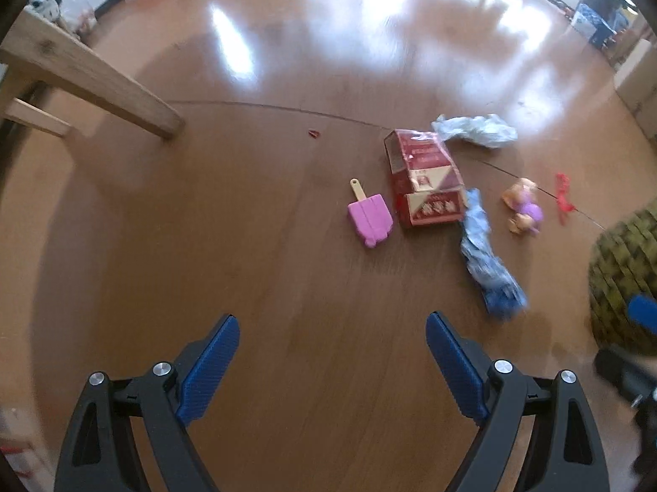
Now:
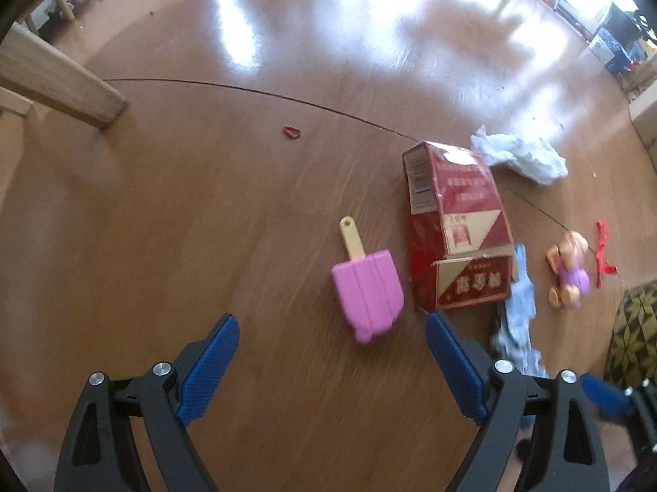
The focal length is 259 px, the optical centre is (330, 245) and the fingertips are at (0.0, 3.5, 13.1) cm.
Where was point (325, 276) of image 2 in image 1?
[344, 214]
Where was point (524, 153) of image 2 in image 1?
[472, 127]
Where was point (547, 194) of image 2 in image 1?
[502, 156]
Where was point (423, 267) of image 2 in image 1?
[402, 202]
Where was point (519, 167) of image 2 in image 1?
[471, 138]
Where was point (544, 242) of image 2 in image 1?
[500, 188]
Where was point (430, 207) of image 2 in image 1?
[402, 167]
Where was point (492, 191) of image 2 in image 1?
[444, 154]
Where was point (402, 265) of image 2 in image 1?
[391, 204]
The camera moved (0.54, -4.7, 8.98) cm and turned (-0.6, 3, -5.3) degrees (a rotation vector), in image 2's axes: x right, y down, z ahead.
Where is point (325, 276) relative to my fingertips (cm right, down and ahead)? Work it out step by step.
Match in image 1: (344, 214)
Lens distortion: small
Without the rotation = (344, 214) rotated by (0.6, -3, 5.3) degrees = (333, 212)
Parallax in y = 212 - 276 = -64 px
Pixels from centre = 212 - 245 = -33 px
Depth = (focal length * move down - pixels from centre * move ahead) / parallax = (259 * (-4.7) - (-33) * 8.98) / (-64) = (-1217.3 - (-296.34)) / (-64) = -920.96 / (-64) = 14.4 cm
Right of the camera = (x - centre x) * depth / focal length = (325 - 330) * 14.4 / 259 = -0.3 cm
Down from the camera = (y - centre y) * depth / focal length = (276 - 245) * 14.4 / 259 = 1.7 cm
From the fingertips = (right, down, depth) - fingertips = (-0.3, 1.7, 14.4) - (0.0, 3.5, 13.1) = (-0.3, -1.8, 1.3) cm
Between the fingers? no
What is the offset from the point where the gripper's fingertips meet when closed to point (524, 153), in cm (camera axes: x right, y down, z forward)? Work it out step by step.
Match in image 1: (472, 127)
Lens distortion: too large to triangulate
Depth ~ 15.2 cm
Right of the camera ~ 15.3 cm
Down from the camera ~ -7.3 cm
From the fingertips = (right, down, depth) - fingertips = (15.3, -7.3, 15.2) - (0.0, 3.5, 13.1) = (15.3, -10.8, 2.1) cm
Between the fingers? no
